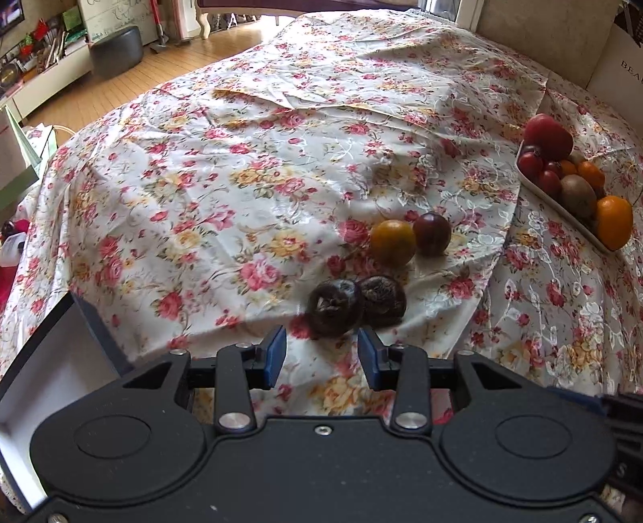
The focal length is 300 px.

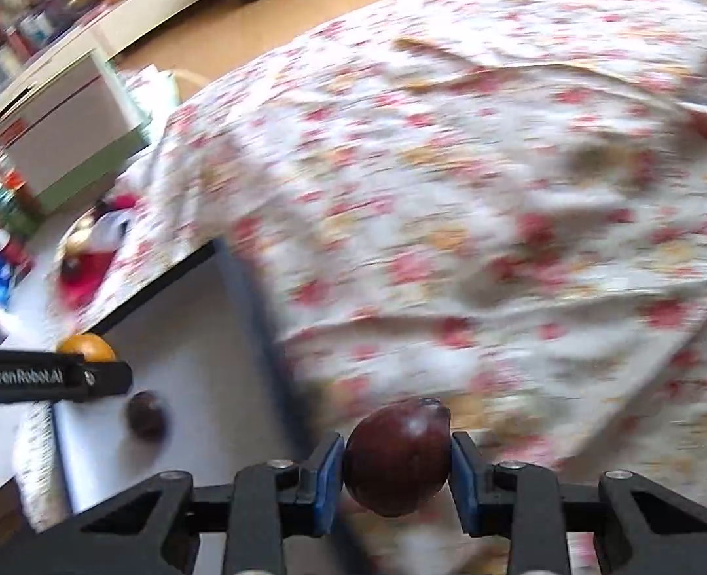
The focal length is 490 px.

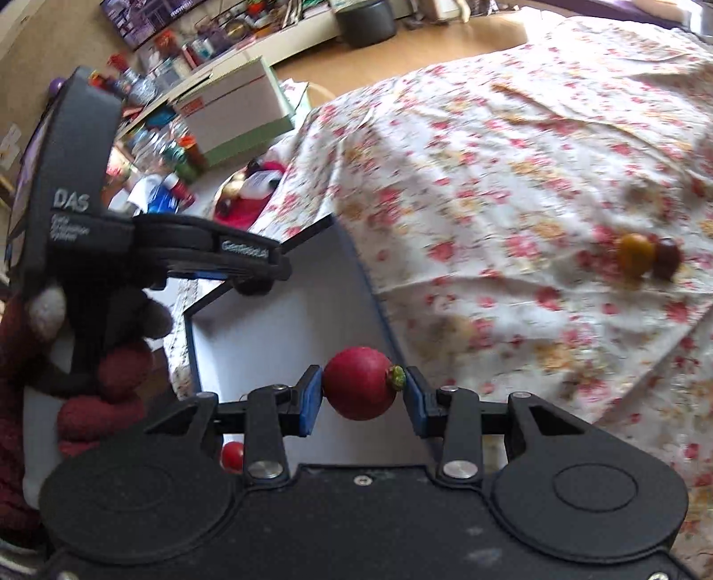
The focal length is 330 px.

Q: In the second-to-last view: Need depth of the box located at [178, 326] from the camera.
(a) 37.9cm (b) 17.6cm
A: (a) 37.9cm
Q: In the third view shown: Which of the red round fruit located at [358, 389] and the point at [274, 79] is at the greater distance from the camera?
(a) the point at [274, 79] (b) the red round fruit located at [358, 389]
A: (a) the point at [274, 79]
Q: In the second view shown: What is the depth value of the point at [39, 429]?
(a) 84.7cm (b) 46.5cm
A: (b) 46.5cm
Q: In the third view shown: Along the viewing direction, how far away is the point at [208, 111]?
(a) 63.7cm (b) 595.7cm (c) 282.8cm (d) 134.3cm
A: (a) 63.7cm
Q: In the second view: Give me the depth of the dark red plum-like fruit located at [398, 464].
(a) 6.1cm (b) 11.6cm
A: (b) 11.6cm
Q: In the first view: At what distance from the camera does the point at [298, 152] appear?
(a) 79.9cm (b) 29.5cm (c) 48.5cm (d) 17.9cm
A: (b) 29.5cm
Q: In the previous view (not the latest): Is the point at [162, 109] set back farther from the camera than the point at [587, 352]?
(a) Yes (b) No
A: (a) Yes
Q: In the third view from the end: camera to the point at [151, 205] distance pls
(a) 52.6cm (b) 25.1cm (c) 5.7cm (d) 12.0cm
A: (b) 25.1cm
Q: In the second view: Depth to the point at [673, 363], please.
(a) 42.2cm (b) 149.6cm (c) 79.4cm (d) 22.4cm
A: (d) 22.4cm
